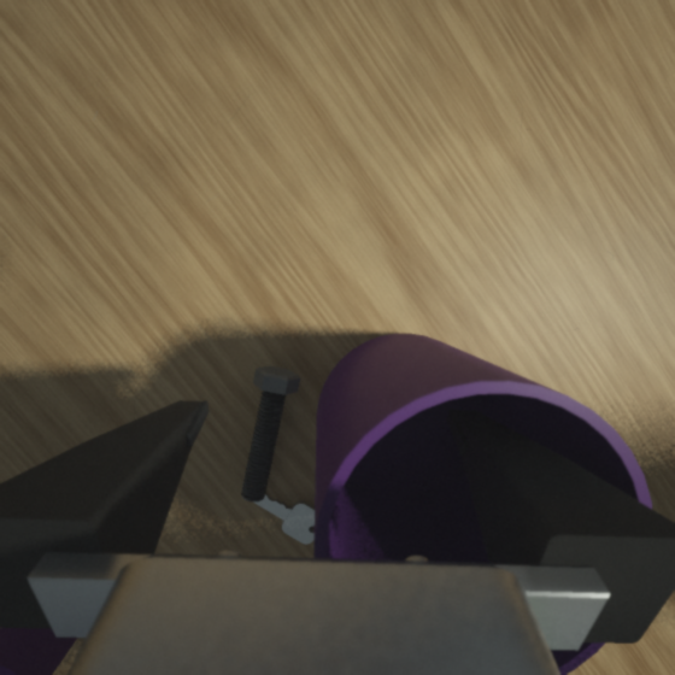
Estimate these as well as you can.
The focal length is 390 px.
Operator: what correction lines the end effector up with the key located at <293, 517>? horizontal and vertical
(a) left 0.8 inches, up 3.4 inches
(b) left 0.8 inches, down 3.4 inches
Robot: (b) left 0.8 inches, down 3.4 inches
Operator: Forward gap along the tool axis between gripper tips and the key located at <293, 517>?
(a) 1.5 inches
(b) 1.1 inches
(c) 2.2 inches
(d) 3.1 inches
Robot: (b) 1.1 inches
Operator: Before grasping, in my camera's picture, do I need to go up or down to point straight at point <189, 233>?
(a) up
(b) down
Robot: (a) up
Operator: Distance from the jaw tips to the bolt located at <266, 427> along the approach axis?
(a) 0.9 inches
(b) 1.3 inches
Robot: (b) 1.3 inches
